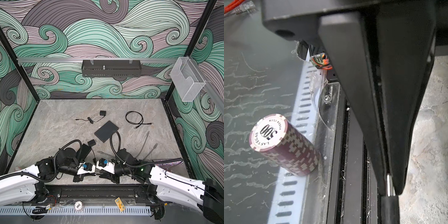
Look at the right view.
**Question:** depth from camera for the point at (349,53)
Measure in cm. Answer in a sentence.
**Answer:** The point at (349,53) lies at roughly 8.3 centimetres from the camera.

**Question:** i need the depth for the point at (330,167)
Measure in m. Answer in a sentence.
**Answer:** Relative to the camera, the point at (330,167) sits at a depth of 0.260 metres.

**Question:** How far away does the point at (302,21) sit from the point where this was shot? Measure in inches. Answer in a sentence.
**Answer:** Along the camera's viewing axis, the point at (302,21) is 3.6 inches out.

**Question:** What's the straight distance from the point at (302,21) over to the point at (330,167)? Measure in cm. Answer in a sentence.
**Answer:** Measured point to point, the point at (302,21) and the point at (330,167) are 19.5 centimetres apart.

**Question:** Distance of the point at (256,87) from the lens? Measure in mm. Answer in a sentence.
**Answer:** Along the camera's viewing axis, the point at (256,87) is 393 millimetres out.

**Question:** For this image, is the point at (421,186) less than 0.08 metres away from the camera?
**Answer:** nope

